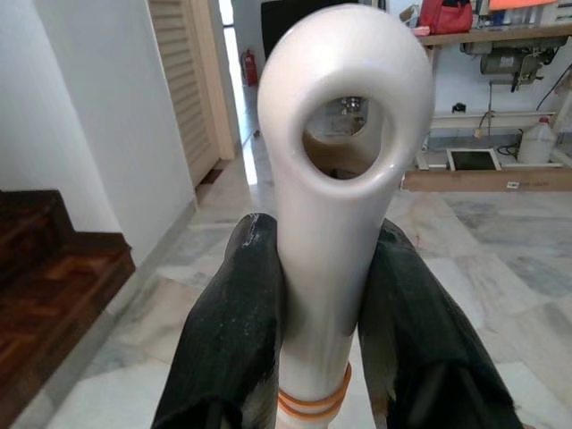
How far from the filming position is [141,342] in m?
1.03

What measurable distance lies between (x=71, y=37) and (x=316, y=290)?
1.14 m

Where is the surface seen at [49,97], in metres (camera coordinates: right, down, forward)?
(-0.620, -0.300, 0.937)

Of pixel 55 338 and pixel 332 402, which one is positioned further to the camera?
pixel 55 338

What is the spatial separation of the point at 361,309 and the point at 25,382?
3.251ft

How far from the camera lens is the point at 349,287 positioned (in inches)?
3.01

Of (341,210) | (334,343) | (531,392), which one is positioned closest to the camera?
(341,210)

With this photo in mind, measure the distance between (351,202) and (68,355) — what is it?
1071 mm

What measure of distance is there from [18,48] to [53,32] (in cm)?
9.2

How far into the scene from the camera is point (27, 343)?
84.1 centimetres

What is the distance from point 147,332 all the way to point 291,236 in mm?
1126

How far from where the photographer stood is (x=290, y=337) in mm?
87

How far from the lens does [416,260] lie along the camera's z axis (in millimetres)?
76

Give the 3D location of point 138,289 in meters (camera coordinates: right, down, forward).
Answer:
(-0.500, 0.249, 1.209)

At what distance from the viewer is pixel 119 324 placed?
1.09 m

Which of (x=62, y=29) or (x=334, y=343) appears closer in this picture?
(x=334, y=343)

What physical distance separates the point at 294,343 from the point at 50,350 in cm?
99.5

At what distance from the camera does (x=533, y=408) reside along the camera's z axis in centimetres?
80.6

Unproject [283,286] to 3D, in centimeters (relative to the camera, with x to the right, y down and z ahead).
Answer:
(-0.1, 1.5, 7.7)

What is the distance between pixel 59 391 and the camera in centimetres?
87.7

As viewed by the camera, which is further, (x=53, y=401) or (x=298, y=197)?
(x=53, y=401)

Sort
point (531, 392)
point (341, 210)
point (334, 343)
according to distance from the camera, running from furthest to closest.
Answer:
point (531, 392) → point (334, 343) → point (341, 210)

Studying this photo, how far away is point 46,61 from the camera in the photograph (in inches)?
35.08
